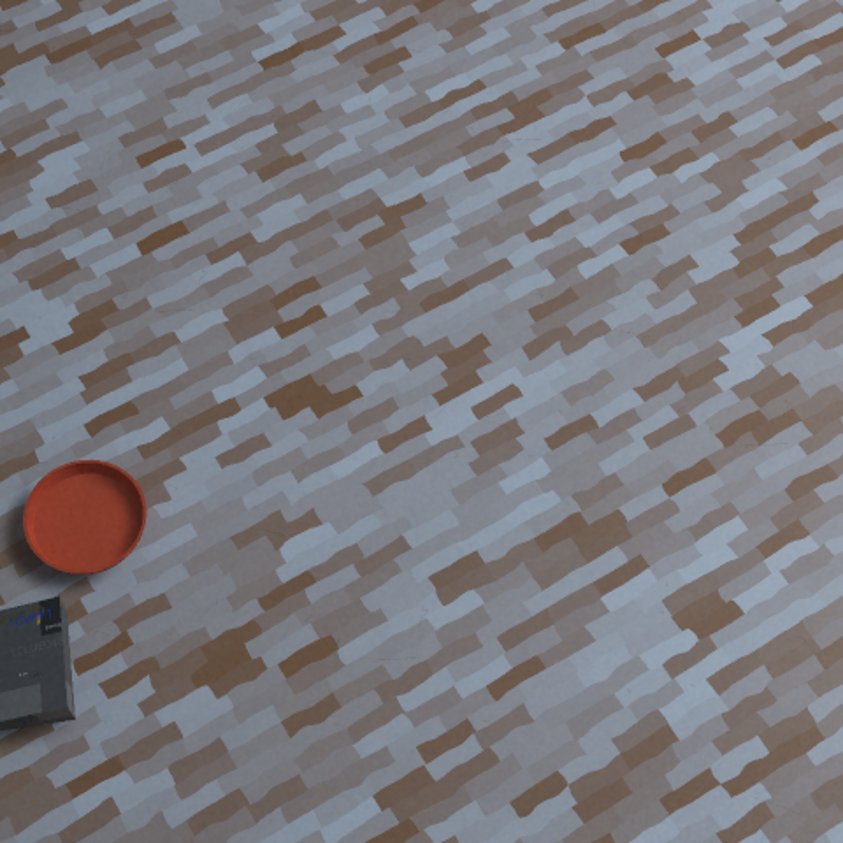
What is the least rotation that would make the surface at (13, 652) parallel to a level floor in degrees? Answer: 15°
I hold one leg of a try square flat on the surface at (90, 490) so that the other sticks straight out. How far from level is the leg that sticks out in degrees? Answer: 90°
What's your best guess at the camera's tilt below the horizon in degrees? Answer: 63°
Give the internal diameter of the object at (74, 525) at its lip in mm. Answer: 59 mm
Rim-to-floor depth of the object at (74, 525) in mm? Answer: 8 mm
